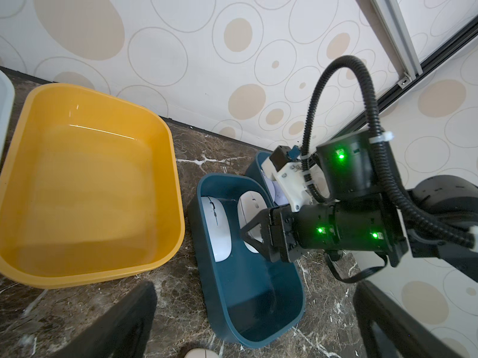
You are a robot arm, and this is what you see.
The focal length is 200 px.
Robot, is the yellow bin located at <93, 186> under 10 centimetres from your finger tips?

nope

